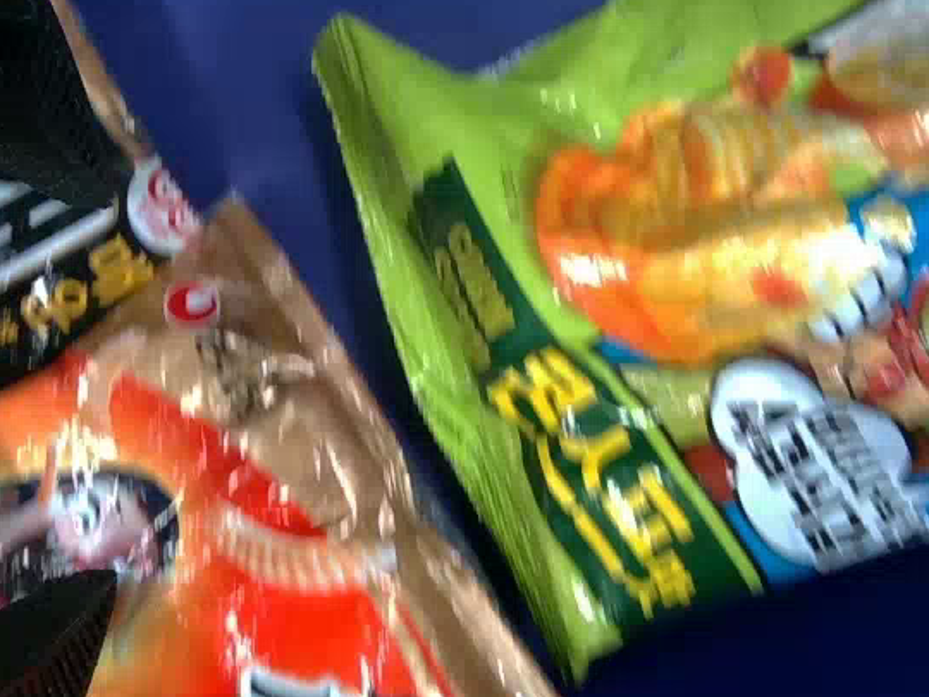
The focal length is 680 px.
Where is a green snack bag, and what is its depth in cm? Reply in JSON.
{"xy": [609, 222], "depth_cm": 13.7}
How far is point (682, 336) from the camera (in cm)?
13.6
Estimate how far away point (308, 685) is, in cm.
14.8
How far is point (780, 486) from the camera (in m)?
0.143
